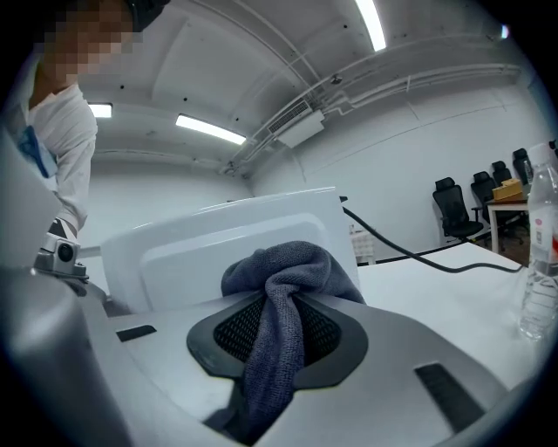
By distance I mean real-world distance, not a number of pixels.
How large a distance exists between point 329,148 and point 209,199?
9.688 feet

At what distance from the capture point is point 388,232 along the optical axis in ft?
6.270

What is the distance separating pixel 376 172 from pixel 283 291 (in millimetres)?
2717

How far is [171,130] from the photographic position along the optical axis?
1.761 meters

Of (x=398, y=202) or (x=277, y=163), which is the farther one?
(x=277, y=163)

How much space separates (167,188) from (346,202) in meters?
3.701

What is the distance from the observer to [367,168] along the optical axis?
2032 millimetres

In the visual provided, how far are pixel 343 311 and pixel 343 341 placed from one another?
0.068 feet

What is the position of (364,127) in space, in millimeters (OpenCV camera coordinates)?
(1636, -1881, 1914)

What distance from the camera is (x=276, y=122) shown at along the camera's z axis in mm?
2061

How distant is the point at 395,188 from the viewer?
5.807 ft

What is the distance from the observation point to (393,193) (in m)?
1.798

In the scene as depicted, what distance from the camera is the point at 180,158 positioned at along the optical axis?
234.6 cm

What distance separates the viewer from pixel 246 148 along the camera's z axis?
2932mm

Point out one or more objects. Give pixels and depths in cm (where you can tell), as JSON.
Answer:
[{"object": "microwave", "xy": [217, 240]}, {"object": "cloth", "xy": [284, 283], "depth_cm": 9.5}]

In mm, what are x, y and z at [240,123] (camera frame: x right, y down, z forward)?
(-824, -2163, 2311)

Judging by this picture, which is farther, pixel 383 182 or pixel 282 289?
pixel 383 182

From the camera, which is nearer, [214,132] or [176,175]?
[214,132]
